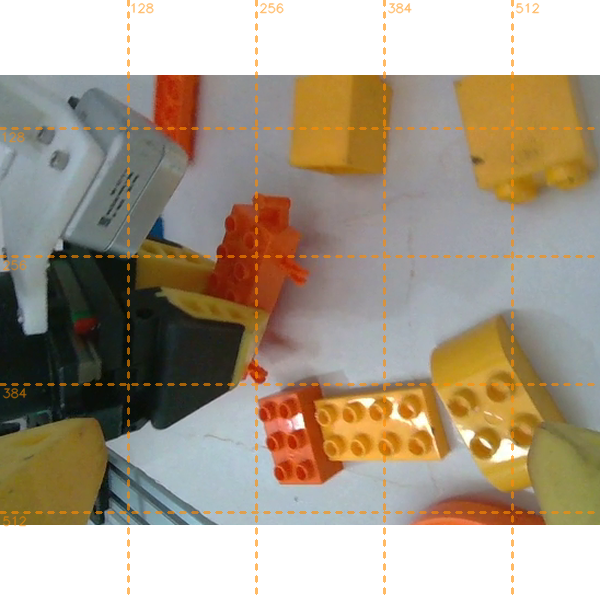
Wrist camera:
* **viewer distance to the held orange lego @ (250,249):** 20.1cm
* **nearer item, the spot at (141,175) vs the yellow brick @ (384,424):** the spot at (141,175)
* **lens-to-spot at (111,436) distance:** 15.7cm
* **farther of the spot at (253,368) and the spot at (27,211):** the spot at (253,368)
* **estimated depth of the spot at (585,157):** 12.1cm
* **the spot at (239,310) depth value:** 19.8cm
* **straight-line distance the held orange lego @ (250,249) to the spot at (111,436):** 9.6cm
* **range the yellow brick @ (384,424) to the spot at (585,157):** 13.3cm
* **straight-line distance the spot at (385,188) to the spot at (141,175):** 11.1cm
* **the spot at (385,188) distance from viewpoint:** 19.6cm
